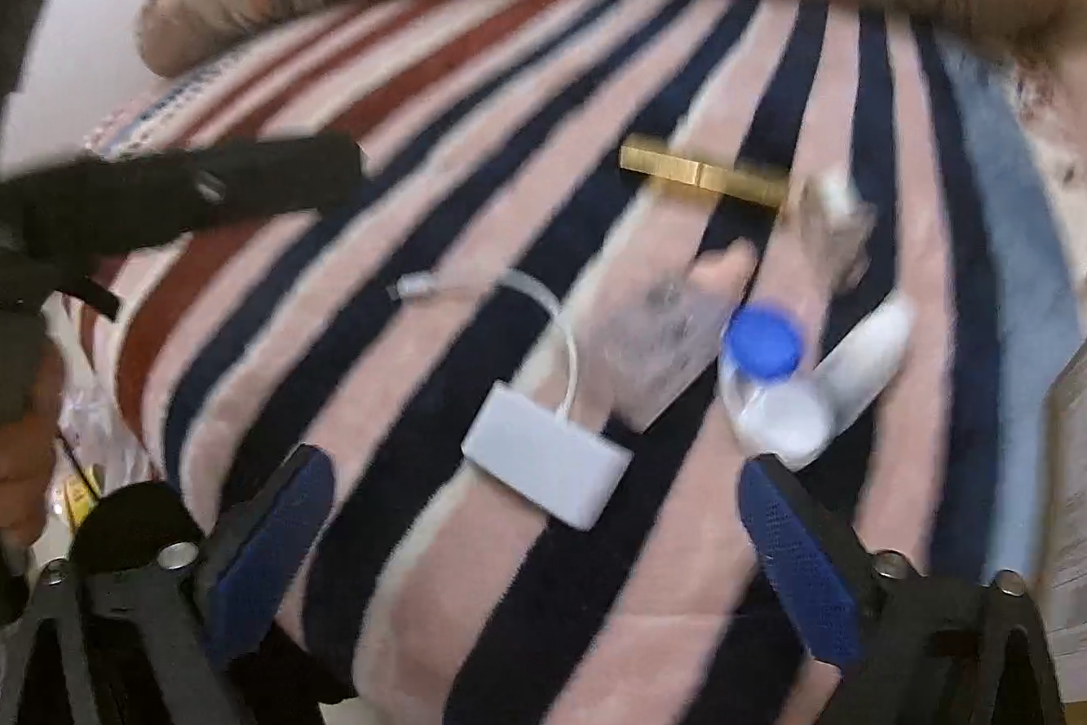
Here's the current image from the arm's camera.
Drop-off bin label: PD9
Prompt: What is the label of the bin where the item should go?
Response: PD9

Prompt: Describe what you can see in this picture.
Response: A gripper with blue-padded jaws is held over a striped pink, navy, white and rust-coloured cloth, on which lie a white box with a short cable, a gold bar-shaped item, a clear plastic bag, a white tube-shaped item and a round blue item.

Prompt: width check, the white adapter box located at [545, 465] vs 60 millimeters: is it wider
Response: No

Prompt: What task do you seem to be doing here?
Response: You seem to be reaching to pick up one of the small items on the striped cloth.

